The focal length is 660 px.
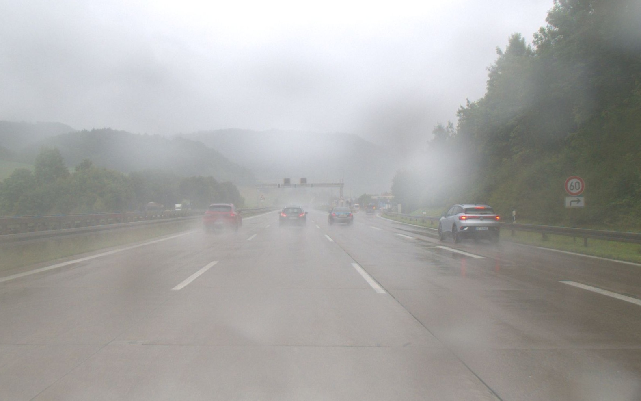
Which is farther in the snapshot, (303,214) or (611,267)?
(303,214)

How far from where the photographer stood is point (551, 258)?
84.3ft

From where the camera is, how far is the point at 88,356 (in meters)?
6.57

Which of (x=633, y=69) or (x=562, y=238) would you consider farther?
(x=633, y=69)

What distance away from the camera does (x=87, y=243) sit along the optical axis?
2236cm

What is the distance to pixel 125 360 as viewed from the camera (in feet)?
21.0

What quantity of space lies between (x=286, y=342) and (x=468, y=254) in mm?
15250

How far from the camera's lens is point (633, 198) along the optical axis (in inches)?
1197

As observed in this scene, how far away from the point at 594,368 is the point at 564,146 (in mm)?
19443

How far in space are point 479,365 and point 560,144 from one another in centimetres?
2072

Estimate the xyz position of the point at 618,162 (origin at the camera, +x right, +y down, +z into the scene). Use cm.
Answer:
(1660, -200, 3668)

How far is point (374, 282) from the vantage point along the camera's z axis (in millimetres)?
13561

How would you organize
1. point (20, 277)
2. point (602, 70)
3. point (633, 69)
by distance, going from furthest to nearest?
point (602, 70)
point (633, 69)
point (20, 277)

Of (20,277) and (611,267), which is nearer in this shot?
(20,277)

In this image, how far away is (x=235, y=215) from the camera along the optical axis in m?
35.7

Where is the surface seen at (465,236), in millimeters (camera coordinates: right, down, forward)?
(5816, 1362, 26355)

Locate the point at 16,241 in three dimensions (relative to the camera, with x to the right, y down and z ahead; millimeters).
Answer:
(-7773, 1009, 16716)

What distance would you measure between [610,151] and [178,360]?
3956 centimetres

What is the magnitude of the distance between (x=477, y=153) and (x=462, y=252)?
42888 millimetres

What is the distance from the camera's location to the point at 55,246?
19.7 m

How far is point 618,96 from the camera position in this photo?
144 ft

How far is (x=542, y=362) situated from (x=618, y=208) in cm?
2741

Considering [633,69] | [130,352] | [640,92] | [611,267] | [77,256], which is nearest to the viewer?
[130,352]
